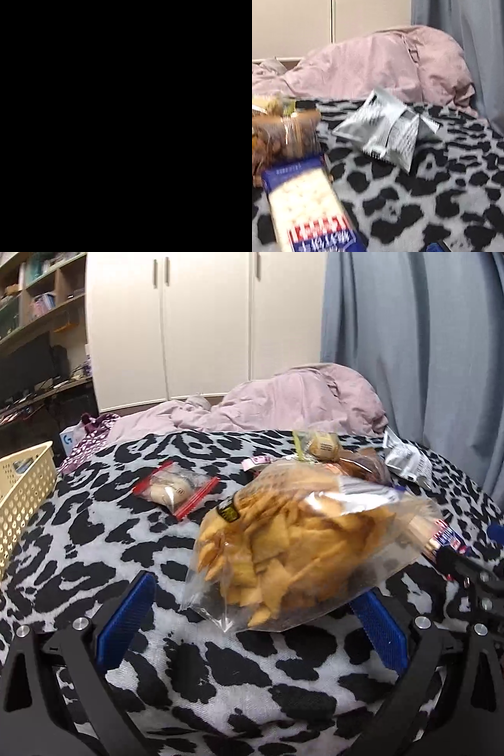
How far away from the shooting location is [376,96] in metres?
0.294

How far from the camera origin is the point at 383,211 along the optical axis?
18.5 cm

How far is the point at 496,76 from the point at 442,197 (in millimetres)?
565

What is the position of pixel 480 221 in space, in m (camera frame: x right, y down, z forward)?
(0.085, 0.071, 0.184)

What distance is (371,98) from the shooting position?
290 millimetres

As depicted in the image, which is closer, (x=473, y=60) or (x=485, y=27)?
(x=485, y=27)

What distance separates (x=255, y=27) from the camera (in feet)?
3.758

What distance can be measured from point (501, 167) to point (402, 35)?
93.8cm

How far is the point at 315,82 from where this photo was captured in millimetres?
820

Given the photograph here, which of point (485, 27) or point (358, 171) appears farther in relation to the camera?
point (485, 27)

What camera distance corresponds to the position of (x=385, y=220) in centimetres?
17.8

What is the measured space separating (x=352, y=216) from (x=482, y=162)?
16.2 centimetres

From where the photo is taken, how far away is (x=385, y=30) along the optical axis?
116.8 cm

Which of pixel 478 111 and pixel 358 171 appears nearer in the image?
pixel 358 171

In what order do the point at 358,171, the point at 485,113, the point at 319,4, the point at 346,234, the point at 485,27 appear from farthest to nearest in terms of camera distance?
the point at 319,4 → the point at 485,113 → the point at 485,27 → the point at 358,171 → the point at 346,234

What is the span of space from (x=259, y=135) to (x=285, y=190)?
0.234 feet

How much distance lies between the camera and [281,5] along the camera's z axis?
1.116 metres

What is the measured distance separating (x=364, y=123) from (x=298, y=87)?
0.619 meters

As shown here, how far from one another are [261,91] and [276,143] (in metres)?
0.620

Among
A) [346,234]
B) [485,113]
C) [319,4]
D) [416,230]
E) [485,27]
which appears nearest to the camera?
[346,234]

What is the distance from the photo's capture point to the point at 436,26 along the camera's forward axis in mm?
1197

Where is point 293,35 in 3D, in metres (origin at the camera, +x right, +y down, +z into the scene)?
(-0.399, -0.473, 1.200)

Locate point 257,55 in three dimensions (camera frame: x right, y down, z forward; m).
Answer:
(-0.609, -0.393, 1.219)
